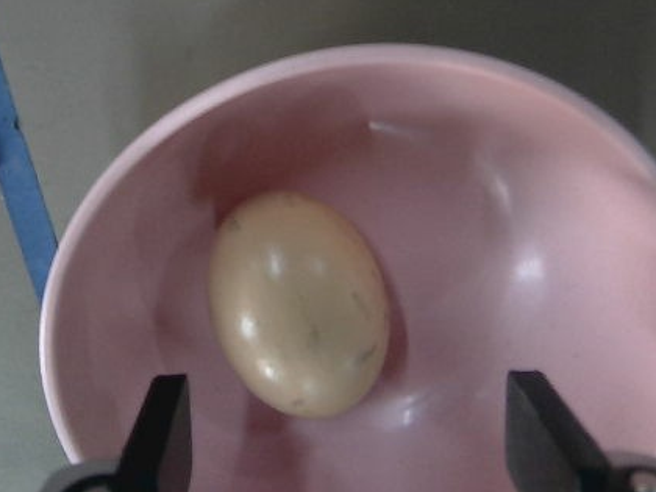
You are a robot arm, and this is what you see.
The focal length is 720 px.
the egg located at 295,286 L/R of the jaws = Left.
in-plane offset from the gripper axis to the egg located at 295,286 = Left 0.011 metres, up 0.026 metres.
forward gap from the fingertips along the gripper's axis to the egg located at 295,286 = 0.006 metres.
